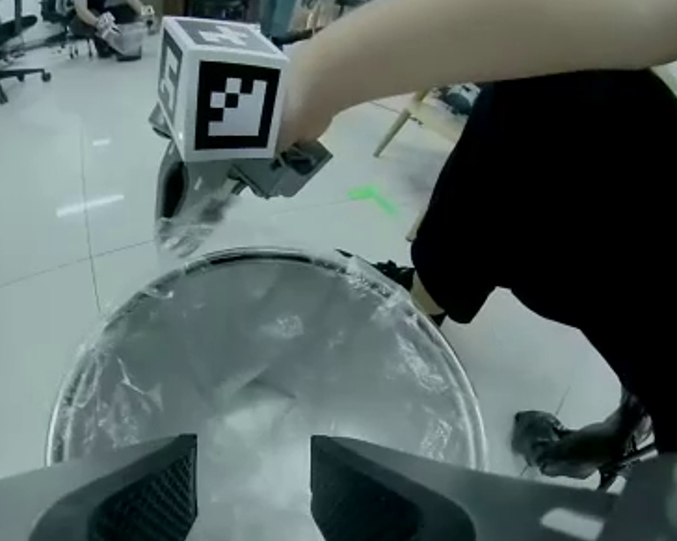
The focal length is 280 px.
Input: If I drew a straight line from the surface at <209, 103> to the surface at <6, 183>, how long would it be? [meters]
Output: around 0.969 meters
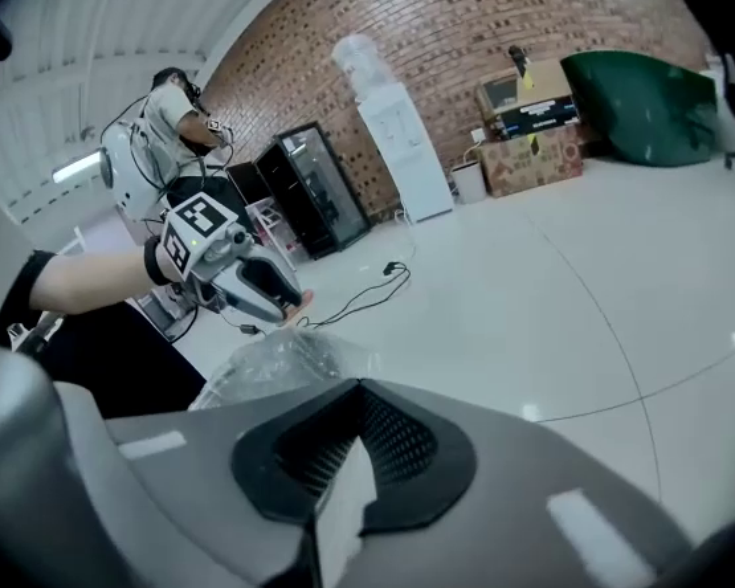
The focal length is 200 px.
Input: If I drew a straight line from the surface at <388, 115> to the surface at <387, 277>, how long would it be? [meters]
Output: around 0.963 meters
